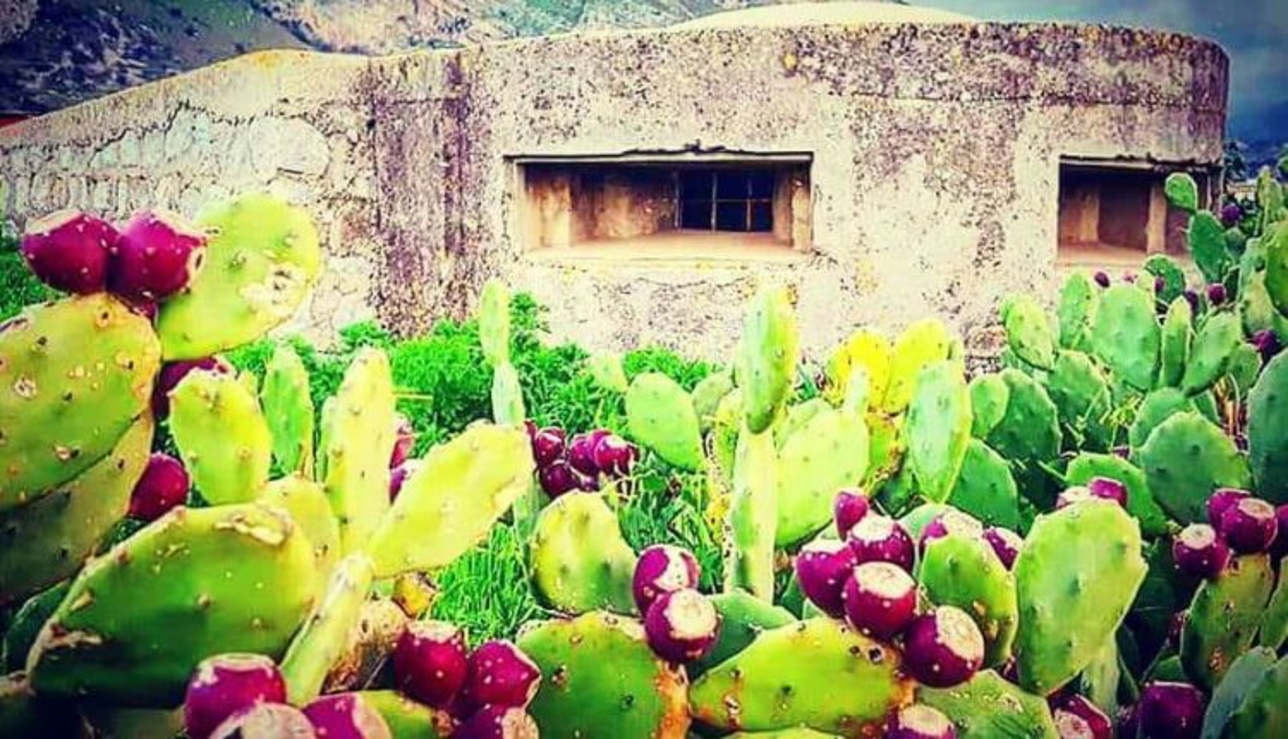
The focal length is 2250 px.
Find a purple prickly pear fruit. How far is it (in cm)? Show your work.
Pixel: (155, 256)
Edge pixels: (109, 287), (196, 227)
Size in pixels = sqrt((196 - 109)**2 + (287 - 227)**2) = 106 px
Actual size ~ 7.2 cm
Distance from the camera = focal length * actual size / size in pixels = 2250 * 7.2 / 106 = 152.8 cm
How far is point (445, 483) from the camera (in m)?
1.688
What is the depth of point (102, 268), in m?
1.522
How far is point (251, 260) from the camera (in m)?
1.698
